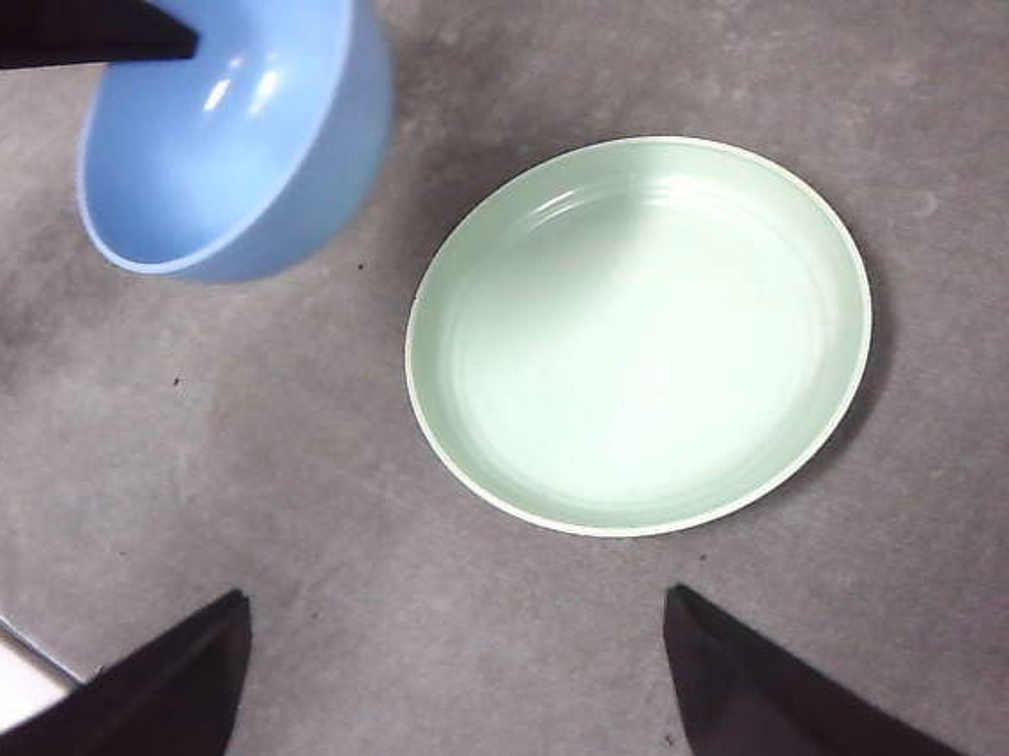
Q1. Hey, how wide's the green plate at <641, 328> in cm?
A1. About 19.8 cm

